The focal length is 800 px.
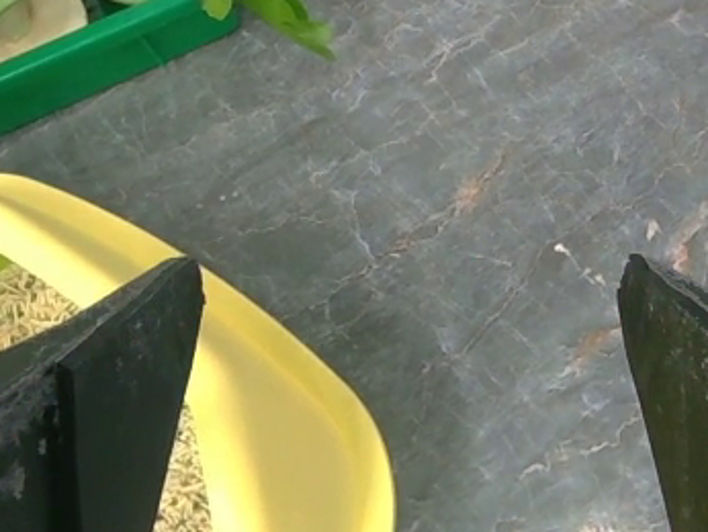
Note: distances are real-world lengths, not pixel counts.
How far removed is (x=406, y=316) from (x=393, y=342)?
1.5cm

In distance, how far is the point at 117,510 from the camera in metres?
0.115

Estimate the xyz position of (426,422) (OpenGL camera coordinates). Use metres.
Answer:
(0.036, -0.075, -0.394)

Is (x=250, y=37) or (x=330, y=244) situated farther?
(x=250, y=37)

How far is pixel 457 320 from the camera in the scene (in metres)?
0.404

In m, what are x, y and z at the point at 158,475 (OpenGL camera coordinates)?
(-0.030, -0.033, -0.132)

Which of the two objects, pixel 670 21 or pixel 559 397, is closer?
pixel 559 397

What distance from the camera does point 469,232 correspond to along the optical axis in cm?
41.5

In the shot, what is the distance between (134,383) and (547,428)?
0.297 metres

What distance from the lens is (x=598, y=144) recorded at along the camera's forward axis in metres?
0.415

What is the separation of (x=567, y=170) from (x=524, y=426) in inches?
5.25

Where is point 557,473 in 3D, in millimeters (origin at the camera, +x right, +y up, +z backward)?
(95, -96, -377)

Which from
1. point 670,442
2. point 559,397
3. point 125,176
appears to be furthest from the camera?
point 125,176

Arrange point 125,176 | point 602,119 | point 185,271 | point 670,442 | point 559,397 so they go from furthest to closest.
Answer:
1. point 125,176
2. point 602,119
3. point 559,397
4. point 185,271
5. point 670,442

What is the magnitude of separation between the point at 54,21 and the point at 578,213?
30.9 centimetres

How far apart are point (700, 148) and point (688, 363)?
0.329 meters

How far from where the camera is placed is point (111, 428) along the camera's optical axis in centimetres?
11.2

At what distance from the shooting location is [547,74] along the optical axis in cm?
43.1

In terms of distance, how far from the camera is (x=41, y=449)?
9.2 cm

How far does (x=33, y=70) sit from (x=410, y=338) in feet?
0.785

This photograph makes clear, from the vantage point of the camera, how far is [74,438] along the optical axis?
10.0 cm

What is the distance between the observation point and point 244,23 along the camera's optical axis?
0.474 metres
